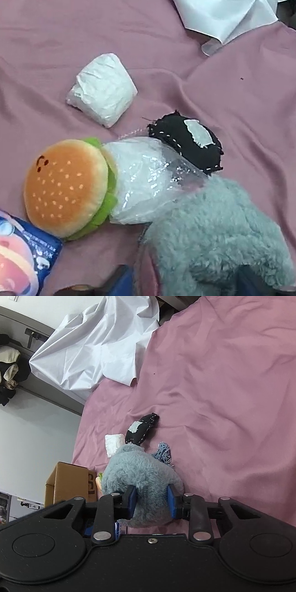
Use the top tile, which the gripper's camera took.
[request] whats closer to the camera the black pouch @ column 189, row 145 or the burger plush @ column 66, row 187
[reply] The burger plush.
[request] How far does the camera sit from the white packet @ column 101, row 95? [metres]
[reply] 0.24 m.
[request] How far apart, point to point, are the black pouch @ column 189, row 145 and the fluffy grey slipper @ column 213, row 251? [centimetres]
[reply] 11 cm.
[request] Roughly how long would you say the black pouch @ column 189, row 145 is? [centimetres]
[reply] 5 cm.
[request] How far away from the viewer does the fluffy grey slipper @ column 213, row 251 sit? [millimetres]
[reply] 148 mm.
